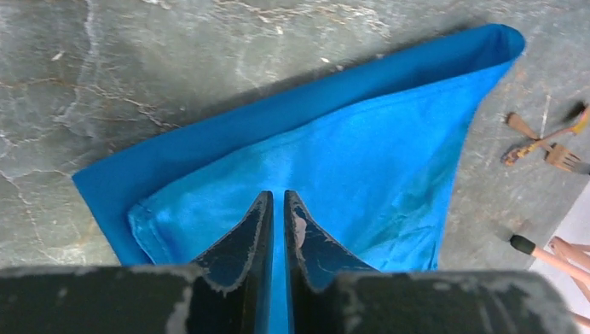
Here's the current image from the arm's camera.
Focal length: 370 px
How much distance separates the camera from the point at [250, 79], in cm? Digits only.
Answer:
14.8
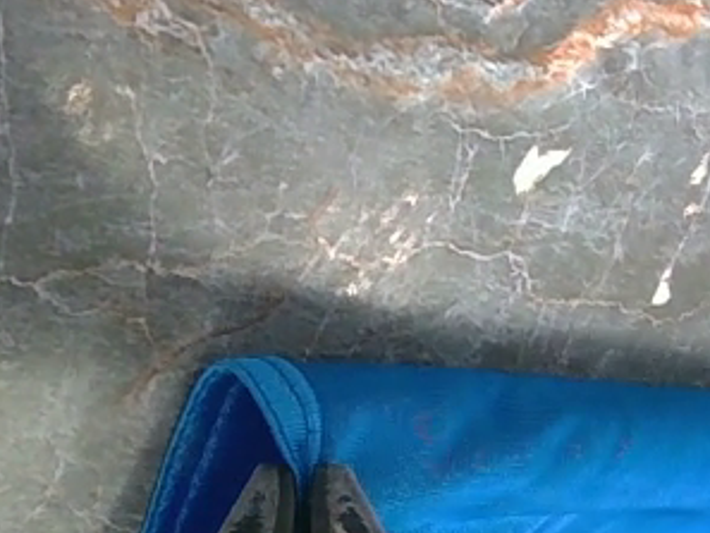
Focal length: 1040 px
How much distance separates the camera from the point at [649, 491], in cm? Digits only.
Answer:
22.3
